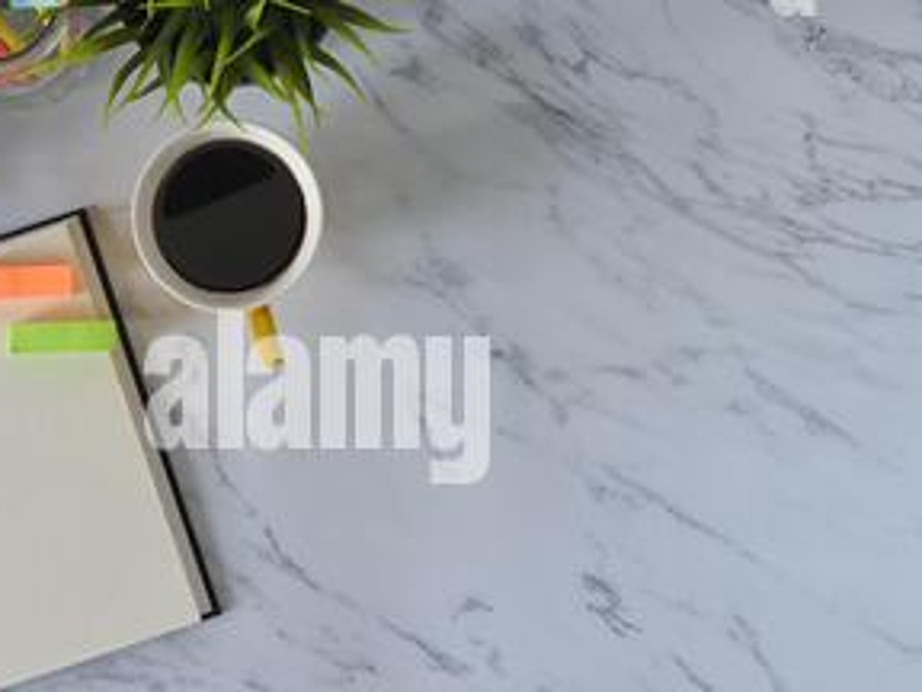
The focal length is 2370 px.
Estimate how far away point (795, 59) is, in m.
1.117
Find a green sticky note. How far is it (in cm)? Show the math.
Pixel: (59, 337)
Endpoints: (8, 337), (116, 334)
Apparent size = sqrt((116 - 8)^2 + (337 - 334)^2) = 108 px
Actual size: about 5.1 cm
Depth = focal length * actual size / apparent size = 2370 * 5.1 / 108 = 111.9 cm
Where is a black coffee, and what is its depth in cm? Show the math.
Pixel: (228, 216)
Endpoints: (158, 193), (299, 238)
Apparent size = sqrt((299 - 158)^2 + (238 - 193)^2) = 148 px
Actual size: about 6.8 cm
Depth = focal length * actual size / apparent size = 2370 * 6.8 / 148 = 108.9 cm
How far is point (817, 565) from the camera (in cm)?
113.0
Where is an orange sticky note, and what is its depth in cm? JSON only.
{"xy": [20, 280], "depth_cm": 110.5}
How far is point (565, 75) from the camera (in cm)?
111.9
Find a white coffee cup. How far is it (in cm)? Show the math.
Pixel: (148, 216)
Endpoints: (136, 238), (321, 193)
Apparent size = sqrt((321 - 136)^2 + (238 - 193)^2) = 190 px
Actual size: about 8.7 cm
Depth = focal length * actual size / apparent size = 2370 * 8.7 / 190 = 108.5 cm
